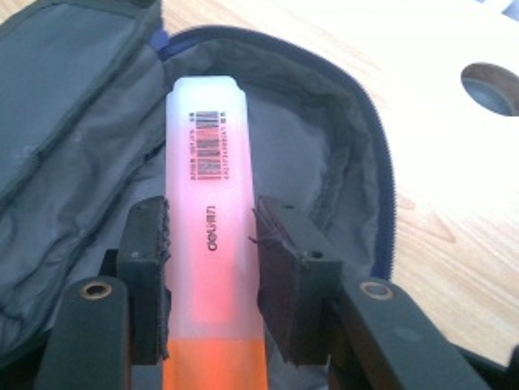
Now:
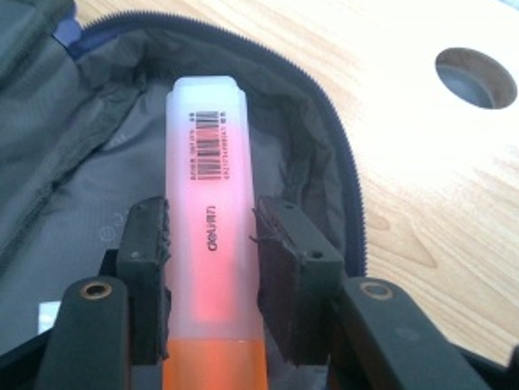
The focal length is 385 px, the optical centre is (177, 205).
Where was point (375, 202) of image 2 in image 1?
[404, 186]
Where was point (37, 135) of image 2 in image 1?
[133, 118]
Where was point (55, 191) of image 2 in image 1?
[145, 163]
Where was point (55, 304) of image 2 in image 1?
hidden
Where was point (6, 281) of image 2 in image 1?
[109, 227]
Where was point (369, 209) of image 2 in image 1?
[399, 192]
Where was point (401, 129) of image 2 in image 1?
[428, 130]
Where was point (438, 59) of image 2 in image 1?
[464, 73]
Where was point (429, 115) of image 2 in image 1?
[454, 119]
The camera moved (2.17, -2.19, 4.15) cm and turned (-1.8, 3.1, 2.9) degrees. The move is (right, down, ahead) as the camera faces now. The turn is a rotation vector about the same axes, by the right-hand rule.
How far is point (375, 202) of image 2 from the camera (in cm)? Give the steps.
Same point in image 1: (404, 186)
Lens distortion: small
Corrected for the turn = (404, 186) rotated by (1.8, -3.1, -2.9) degrees = (376, 164)
Shift in y = 164 - 202 = -38 px
Pixels from centre = 164 - 205 = -41 px
Depth = (focal length · move down - pixels from centre · move ahead) / shift = (385 · (-2.19) - (-41) · 4.15) / (-38) = (-843.15 - (-170.15)) / (-38) = -673 / (-38) = 17.7 cm
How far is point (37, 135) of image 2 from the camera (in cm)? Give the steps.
Same point in image 1: (133, 118)
Lens distortion: small
Corrected for the turn = (133, 118) rotated by (1.8, -3.1, -2.9) degrees = (107, 107)
Shift in x = 107 - 37 = 70 px
Pixels from centre = 107 - 177 = -70 px
Depth = (focal length · move right - pixels from centre · move ahead) / shift = (385 · 2.17 - (-70) · 4.15) / 70 = (835.45 - (-290.5)) / 70 = 1125.95 / 70 = 16.1 cm
